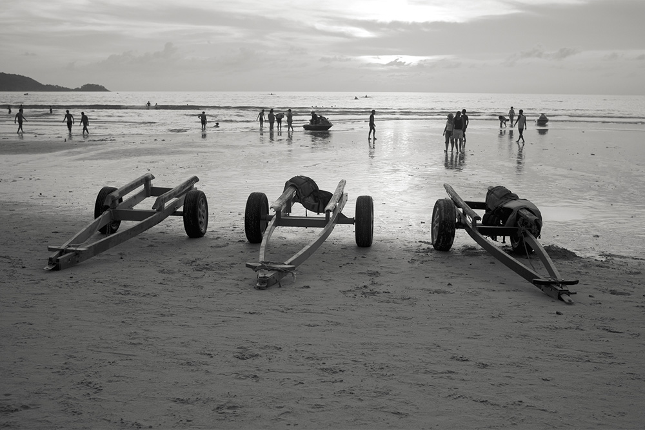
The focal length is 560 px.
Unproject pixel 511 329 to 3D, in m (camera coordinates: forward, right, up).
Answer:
(5.15, 1.74, -1.05)

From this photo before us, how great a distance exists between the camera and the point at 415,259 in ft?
25.2

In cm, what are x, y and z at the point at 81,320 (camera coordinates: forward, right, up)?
(519, -223, -98)

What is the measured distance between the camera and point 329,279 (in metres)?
6.71

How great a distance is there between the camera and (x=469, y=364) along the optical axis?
4398 mm

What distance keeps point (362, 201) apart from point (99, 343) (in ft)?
15.0

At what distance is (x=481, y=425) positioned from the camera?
3.56 meters

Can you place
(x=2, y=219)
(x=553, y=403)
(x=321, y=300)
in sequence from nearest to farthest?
(x=553, y=403) < (x=321, y=300) < (x=2, y=219)

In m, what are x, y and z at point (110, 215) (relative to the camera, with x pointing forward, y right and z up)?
(8.28, -3.12, 0.00)

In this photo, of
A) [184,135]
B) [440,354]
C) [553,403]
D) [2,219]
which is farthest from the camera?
[184,135]

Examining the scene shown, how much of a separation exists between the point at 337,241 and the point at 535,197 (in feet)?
20.0

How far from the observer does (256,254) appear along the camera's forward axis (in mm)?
7797

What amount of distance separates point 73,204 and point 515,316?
361 inches

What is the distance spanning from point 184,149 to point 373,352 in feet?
65.3

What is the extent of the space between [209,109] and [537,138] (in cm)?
5444

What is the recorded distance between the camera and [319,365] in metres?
4.35

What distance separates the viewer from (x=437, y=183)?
1462 centimetres

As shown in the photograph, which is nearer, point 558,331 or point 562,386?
point 562,386

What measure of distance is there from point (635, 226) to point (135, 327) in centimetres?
870

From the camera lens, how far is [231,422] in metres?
3.55

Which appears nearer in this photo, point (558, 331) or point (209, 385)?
point (209, 385)

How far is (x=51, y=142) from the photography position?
26516 mm

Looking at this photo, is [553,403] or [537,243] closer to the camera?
[553,403]
